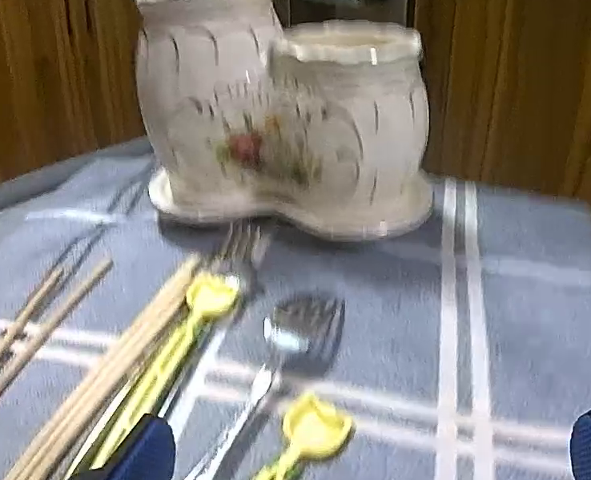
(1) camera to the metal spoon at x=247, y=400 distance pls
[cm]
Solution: 20 centimeters
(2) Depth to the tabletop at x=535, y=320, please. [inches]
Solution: 9 inches
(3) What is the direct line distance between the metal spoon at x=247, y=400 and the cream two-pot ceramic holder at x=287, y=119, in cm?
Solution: 14 centimeters
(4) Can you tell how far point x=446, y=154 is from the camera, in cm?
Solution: 63 centimeters
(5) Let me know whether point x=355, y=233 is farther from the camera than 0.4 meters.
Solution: No
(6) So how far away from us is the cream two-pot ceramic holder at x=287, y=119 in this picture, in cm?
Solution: 25 centimeters
